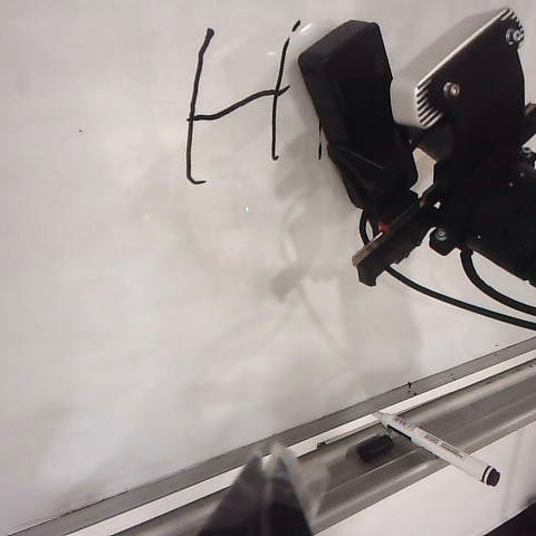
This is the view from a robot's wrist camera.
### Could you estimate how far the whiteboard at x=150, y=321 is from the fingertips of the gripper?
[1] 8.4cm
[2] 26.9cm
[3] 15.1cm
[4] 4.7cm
[2] 26.9cm

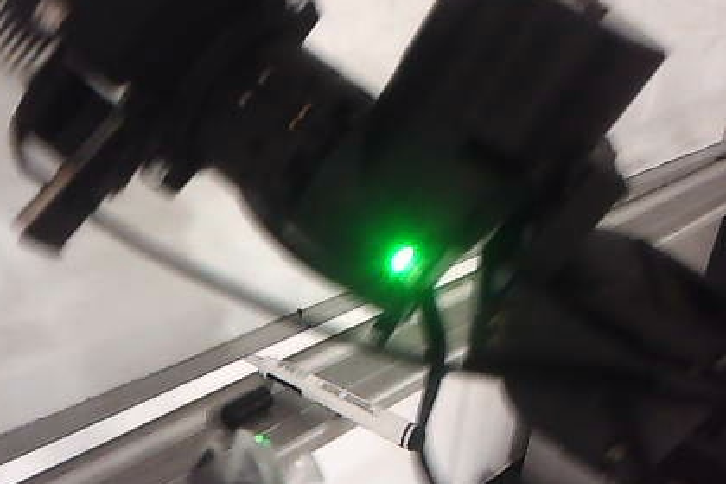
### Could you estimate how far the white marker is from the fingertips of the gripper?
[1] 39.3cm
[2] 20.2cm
[1] 39.3cm

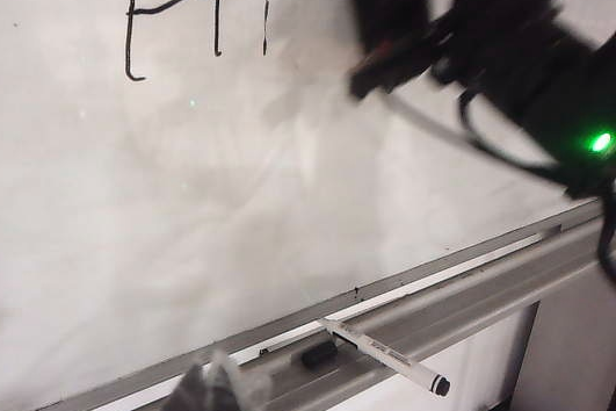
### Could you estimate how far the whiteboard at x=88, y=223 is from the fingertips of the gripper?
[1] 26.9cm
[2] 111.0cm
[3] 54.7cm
[1] 26.9cm

